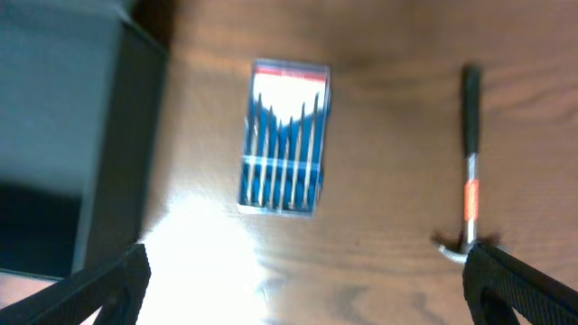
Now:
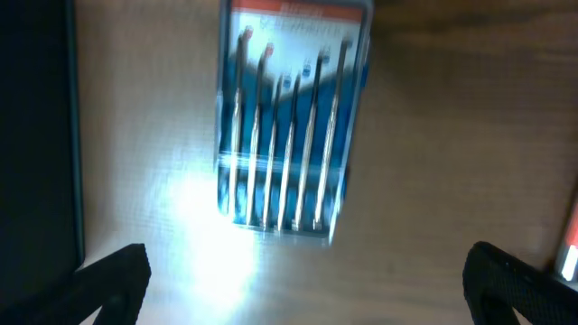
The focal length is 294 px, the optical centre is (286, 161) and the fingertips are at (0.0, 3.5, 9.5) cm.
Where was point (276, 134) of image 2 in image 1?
[278, 146]
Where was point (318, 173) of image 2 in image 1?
[304, 170]
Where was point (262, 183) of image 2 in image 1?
[270, 177]
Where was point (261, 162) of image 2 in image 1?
[269, 162]
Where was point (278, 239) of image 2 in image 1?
[280, 217]
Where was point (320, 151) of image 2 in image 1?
[305, 156]
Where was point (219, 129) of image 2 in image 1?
[245, 142]
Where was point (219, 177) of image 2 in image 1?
[243, 172]
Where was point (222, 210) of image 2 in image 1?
[243, 195]
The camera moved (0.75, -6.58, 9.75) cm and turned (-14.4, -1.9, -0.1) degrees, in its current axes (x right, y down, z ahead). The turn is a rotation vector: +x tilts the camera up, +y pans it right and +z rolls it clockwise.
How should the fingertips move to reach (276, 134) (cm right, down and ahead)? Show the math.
Match in image 1: (278, 146)
Lens distortion: small
Corrected for the turn = (278, 146) rotated by (14.4, 1.9, 0.1) degrees = (288, 69)
Disparity in y = 69 − 134 = -65 px
Pixels from centre = 69 − 161 = -92 px
Depth = (focal length × move down − pixels from centre × move ahead) ÷ disparity = (294 × (-6.58) − (-92) × 9.75) ÷ (-65) = (-1934.52 − (-897)) ÷ (-65) = -1037.52 ÷ (-65) = 16.0 cm
Right of the camera = (x − centre x) × depth ÷ focal length = (276 − 286) × 16.0 ÷ 294 = -0.5 cm
Down from the camera = (y − centre y) × depth ÷ focal length = (134 − 161) × 16.0 ÷ 294 = -1.5 cm
From the fingertips = (right, down, depth) − fingertips = (-0.5, -1.5, 16.0) − (0.0, 3.5, 9.5) = (-0.5, -5.0, 6.5) cm
Would the fingertips close on that exact spot? no
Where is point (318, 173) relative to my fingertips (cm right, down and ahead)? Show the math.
Match in image 1: (304, 170)
Lens distortion: small
Corrected for the turn = (304, 170) rotated by (14.4, 1.9, 0.1) degrees = (314, 95)
Disparity in y = 95 − 173 = -78 px
Pixels from centre = 95 − 161 = -66 px
Depth = (focal length × move down − pixels from centre × move ahead) ÷ disparity = (294 × (-6.58) − (-66) × 9.75) ÷ (-78) = (-1934.52 − (-643.5)) ÷ (-78) = -1291.02 ÷ (-78) = 16.6 cm
Right of the camera = (x − centre x) × depth ÷ focal length = (318 − 286) × 16.6 ÷ 294 = 1.8 cm
Down from the camera = (y − centre y) × depth ÷ focal length = (173 − 161) × 16.6 ÷ 294 = 0.7 cm
From the fingertips = (right, down, depth) − fingertips = (1.8, 0.7, 16.6) − (0.0, 3.5, 9.5) = (1.8, -2.8, 7.1) cm
Would the fingertips close on that exact spot? no
